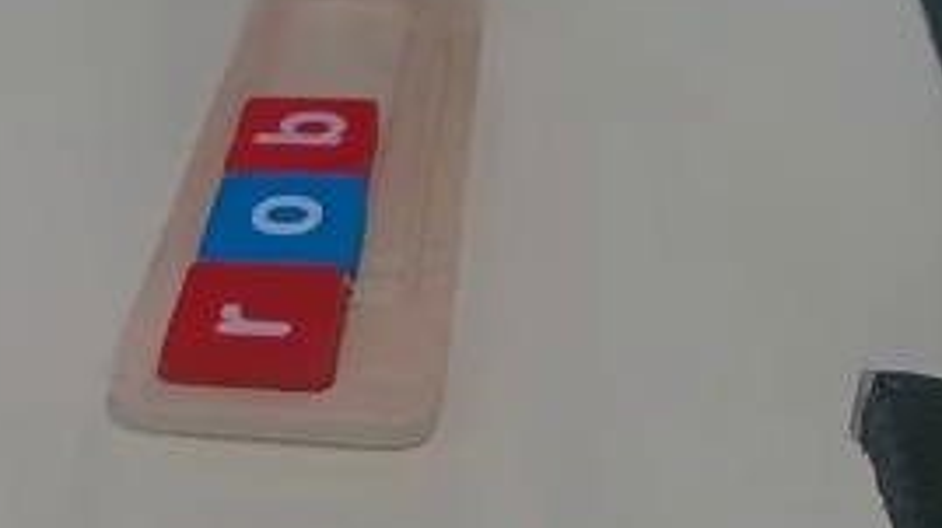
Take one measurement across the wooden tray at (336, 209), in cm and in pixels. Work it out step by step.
True span ≈ 6.3 cm
Edge pixels: (181, 192), (460, 223)
Span in the image = √((460 − 181)² + (223 − 192)²) = 281 px
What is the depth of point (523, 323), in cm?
27.0
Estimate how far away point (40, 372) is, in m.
0.27
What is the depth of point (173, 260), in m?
0.29
